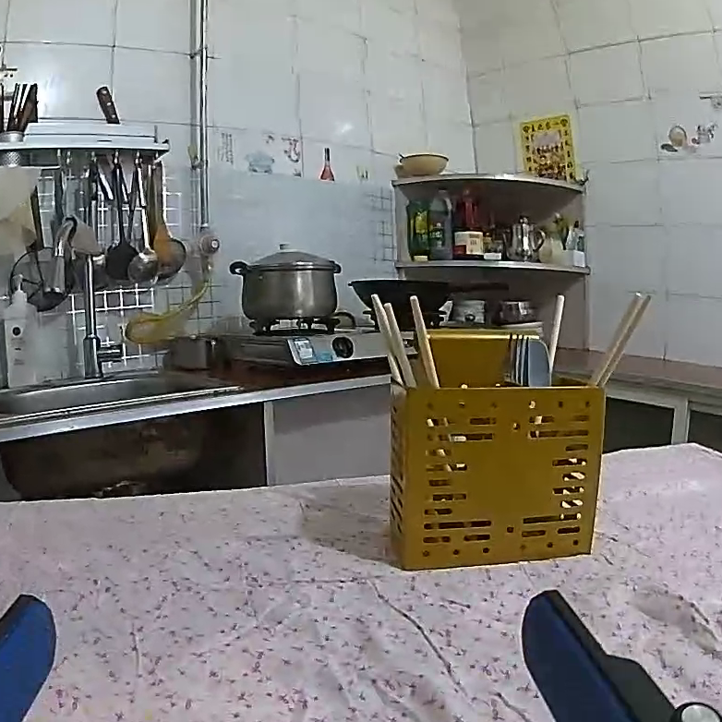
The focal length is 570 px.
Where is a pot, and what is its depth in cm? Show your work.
Pixel: (293, 283)
Edge pixels: (242, 285), (334, 280)
Span in pixels = √((334 - 242)² + (285 - 280)²) = 92 px
Physical span ≈ 23.3 cm
Depth = focal length × physical span / span in pixels = 570 × 23.3 / 92 = 144.4 cm
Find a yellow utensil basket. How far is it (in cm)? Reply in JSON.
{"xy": [493, 466], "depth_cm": 37.6}
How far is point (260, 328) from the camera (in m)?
1.416
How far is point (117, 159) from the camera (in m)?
1.351
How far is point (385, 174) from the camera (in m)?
1.967
